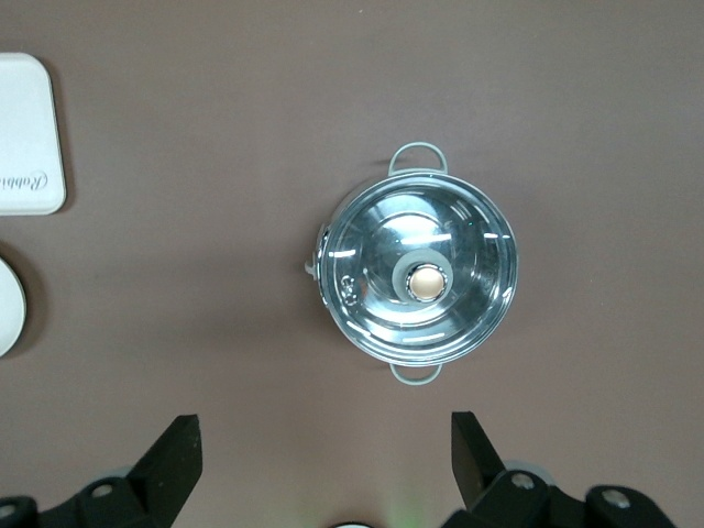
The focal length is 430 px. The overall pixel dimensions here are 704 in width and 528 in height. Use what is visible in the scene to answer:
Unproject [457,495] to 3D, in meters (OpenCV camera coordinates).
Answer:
(0.176, 0.395, 0.726)

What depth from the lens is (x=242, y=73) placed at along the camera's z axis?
60.4 centimetres

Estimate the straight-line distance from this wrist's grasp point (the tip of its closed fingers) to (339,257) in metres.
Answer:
0.396

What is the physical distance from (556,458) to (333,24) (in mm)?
771

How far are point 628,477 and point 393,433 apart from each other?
0.416 metres

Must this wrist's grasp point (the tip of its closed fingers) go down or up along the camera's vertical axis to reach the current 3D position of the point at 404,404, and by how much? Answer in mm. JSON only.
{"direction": "down", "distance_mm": 167}

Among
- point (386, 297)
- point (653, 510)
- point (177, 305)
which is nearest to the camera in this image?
point (653, 510)

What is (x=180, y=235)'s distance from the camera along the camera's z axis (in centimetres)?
64.3

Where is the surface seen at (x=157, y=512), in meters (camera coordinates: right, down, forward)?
(-0.055, 0.069, 0.117)

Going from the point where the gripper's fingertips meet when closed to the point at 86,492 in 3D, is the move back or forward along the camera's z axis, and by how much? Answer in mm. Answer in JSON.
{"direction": "back", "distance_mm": 63}

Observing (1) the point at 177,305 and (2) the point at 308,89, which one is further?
(1) the point at 177,305

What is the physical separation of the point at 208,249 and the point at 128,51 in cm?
30.0

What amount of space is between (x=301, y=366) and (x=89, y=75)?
1.739 ft

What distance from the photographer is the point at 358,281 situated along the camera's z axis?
58.0cm

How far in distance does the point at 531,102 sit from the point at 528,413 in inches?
19.28

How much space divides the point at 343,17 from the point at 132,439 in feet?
2.415

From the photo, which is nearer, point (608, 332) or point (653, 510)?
point (653, 510)

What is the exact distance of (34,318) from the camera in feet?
2.171

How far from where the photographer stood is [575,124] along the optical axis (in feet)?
2.040

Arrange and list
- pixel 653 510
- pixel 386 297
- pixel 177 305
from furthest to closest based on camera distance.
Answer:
pixel 177 305
pixel 386 297
pixel 653 510

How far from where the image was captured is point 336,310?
1.765ft

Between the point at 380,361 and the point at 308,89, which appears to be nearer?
the point at 308,89

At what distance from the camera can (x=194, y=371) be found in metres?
0.680

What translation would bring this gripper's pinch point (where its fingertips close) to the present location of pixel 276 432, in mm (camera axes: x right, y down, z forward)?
(-118, 216, 537)

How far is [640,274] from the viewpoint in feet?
2.173

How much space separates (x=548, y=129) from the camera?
623 millimetres

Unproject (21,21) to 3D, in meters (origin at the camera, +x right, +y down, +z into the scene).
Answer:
(-0.462, -0.339, 0.588)
